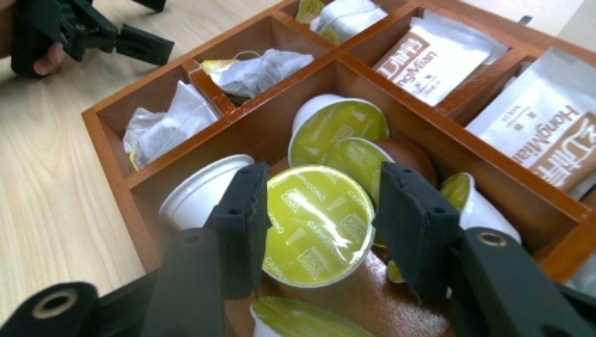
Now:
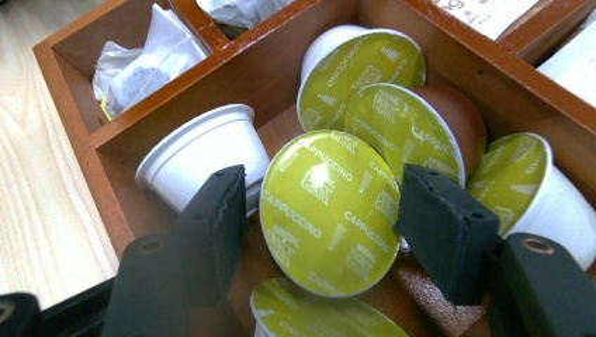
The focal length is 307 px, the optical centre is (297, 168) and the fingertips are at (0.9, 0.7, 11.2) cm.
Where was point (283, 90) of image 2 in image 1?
[277, 144]
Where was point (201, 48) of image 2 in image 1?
[214, 112]
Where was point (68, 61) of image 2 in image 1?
[106, 123]
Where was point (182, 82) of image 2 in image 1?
[199, 138]
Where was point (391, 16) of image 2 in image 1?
[359, 88]
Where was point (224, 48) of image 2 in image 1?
[232, 113]
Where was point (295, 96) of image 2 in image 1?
[287, 148]
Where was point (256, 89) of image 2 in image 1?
[256, 143]
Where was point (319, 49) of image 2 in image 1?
[305, 113]
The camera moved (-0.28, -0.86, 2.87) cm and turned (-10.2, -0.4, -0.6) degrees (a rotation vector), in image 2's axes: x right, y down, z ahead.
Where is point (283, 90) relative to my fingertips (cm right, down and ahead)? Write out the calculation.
Match in image 1: (277, 144)
Lens distortion: small
Corrected for the turn = (277, 144) rotated by (10.2, 0.4, 0.6) degrees = (279, 87)
Shift in x = 279 − 283 = -4 px, too small to triangulate
Depth ≈ 14.4 cm
Right of the camera = (x − centre x) × depth ÷ focal length = (283 − 297) × 14.4 ÷ 307 = -0.7 cm
Down from the camera = (y − centre y) × depth ÷ focal length = (90 − 168) × 14.4 ÷ 307 = -3.7 cm
Offset = (right, down, depth) − fingertips = (-0.7, -3.7, 14.4) − (0.9, 0.7, 11.2) = (-1.6, -4.4, 3.2) cm
Between the fingers? no
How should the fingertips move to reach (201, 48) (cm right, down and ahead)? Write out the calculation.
Match in image 1: (214, 112)
Lens distortion: small
Corrected for the turn = (214, 112) rotated by (10.2, 0.4, 0.6) degrees = (213, 52)
Shift in x = 213 − 201 = 12 px
Pixels from centre = 213 − 297 = -84 px
Depth = (focal length × move right − pixels from centre × move ahead) ÷ shift = (307 × (-0.28) − (-84) × 2.87) ÷ 12 = (-85.96 − (-241.08)) ÷ 12 = 155.12 ÷ 12 = 12.9 cm
Right of the camera = (x − centre x) × depth ÷ focal length = (201 − 297) × 12.9 ÷ 307 = -4.0 cm
Down from the camera = (y − centre y) × depth ÷ focal length = (48 − 168) × 12.9 ÷ 307 = -5.0 cm
Offset = (right, down, depth) − fingertips = (-4.0, -5.0, 12.9) − (0.9, 0.7, 11.2) = (-4.9, -5.7, 1.7) cm
Between the fingers? no
